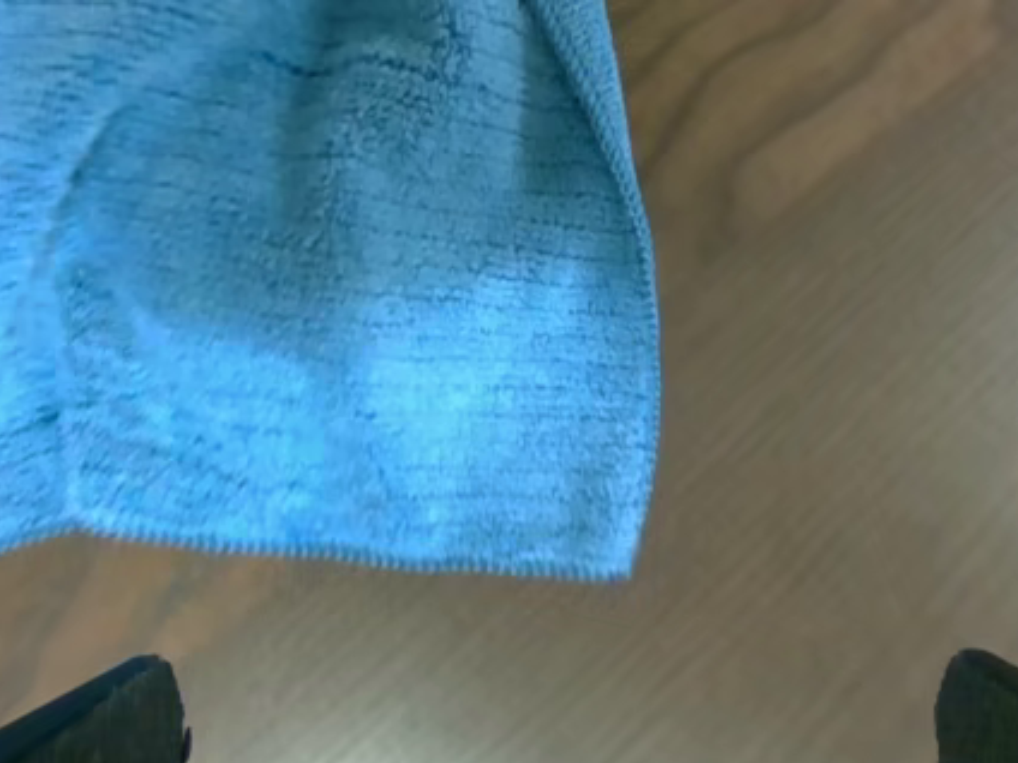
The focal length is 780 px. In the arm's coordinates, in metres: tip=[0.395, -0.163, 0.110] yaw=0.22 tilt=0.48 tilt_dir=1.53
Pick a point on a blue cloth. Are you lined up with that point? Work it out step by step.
Blue cloth: at (222, 298)
Spot straight below the gripper: (491, 572)
Gap right in the image ~ -0.066 m
Gap up in the image ~ 0.069 m
Image right, in the arm's axes = (cos(yaw), sin(yaw)) = (cos(0.22), sin(0.22)) = (0.976, 0.218)
Image up, in the arm's axes = (-sin(yaw), cos(yaw)) = (-0.218, 0.976)
Move = gap right * image right + gap up * image up = -0.066 * (0.976, 0.218) + 0.069 * (-0.218, 0.976) = (-0.079, 0.053) m
New position = tip + move = (0.395, -0.163) + (-0.079, 0.053) = (0.316, -0.110) m
Distance to move = sqrt((-0.079)**2 + 0.053**2) = 0.095 m
Lined up (within 0.02 m)? 0.095 >= 0.02, so no
